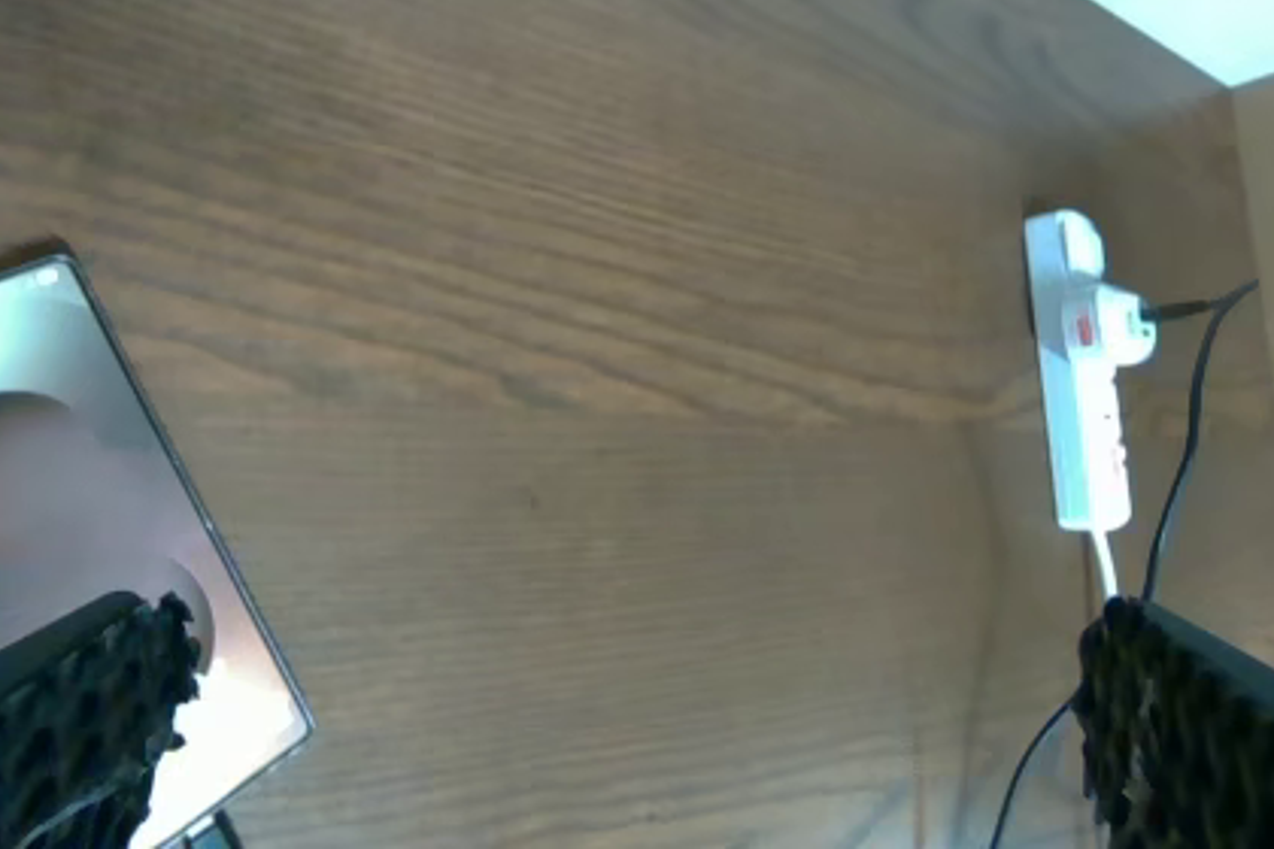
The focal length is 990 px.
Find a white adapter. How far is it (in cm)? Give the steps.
Location: (1090, 328)
Edges: (1081, 217), (1117, 524)
Apparent span = √((1117 - 1081)² + (524 - 217)²) = 309 px
True span ≈ 19.9 cm
Distance from the camera = focal length · true span / apparent span = 990 · 19.9 / 309 = 63.8 cm
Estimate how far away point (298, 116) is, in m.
0.342
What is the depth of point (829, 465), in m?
0.492
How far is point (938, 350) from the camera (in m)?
0.572
